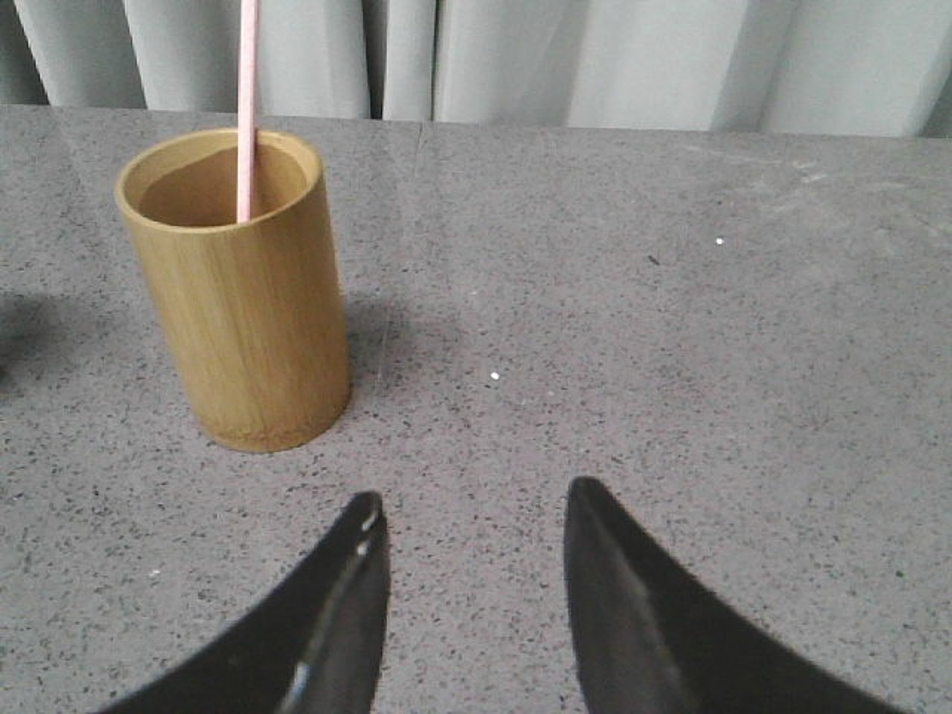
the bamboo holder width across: 0.08 meters
